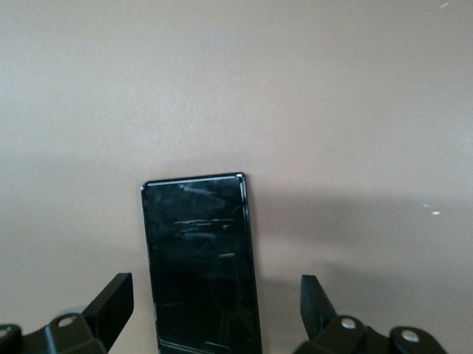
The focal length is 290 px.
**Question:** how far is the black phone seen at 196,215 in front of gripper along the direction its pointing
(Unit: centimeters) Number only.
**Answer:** 3.3

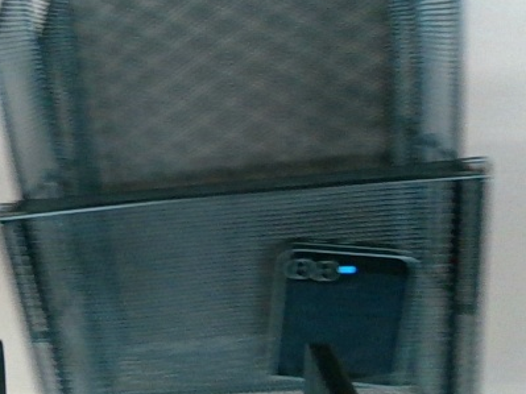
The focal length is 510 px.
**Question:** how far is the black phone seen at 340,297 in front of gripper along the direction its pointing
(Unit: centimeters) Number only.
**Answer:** 10.9

